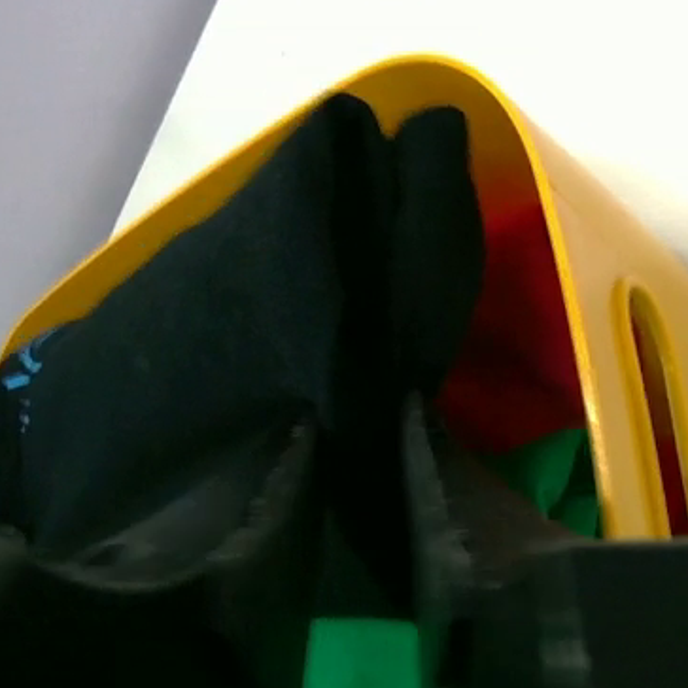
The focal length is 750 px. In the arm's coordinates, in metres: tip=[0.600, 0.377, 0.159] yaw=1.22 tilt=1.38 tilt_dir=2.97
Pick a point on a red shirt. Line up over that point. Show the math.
Red shirt: pixel (511, 348)
Going straight down, the gripper lands at: (365, 410)
Offset right in the image ≈ -0.009 m, ignoring height (the point only appears right of the landing spot because of the viewpoint)
Offset up in the image ≈ 0.036 m
Image right, in the arm's axes = (cos(yaw), sin(yaw)) = (cos(1.22), sin(1.22)) = (0.344, 0.939)
Image up, in the arm's axes = (-sin(yaw), cos(yaw)) = (-0.939, 0.344)
Move = offset right × image right + offset up × image up = -0.009 × (0.344, 0.939) + 0.036 × (-0.939, 0.344) = (-0.037, 0.004) m
Goal = tip + move = (0.600, 0.377) + (-0.037, 0.004) = (0.563, 0.381) m
Distance to move = √((-0.037)² + 0.004²) = 0.037 m
Lined up before the move (within 0.02 m)? 0.037 ≥ 0.02, so no
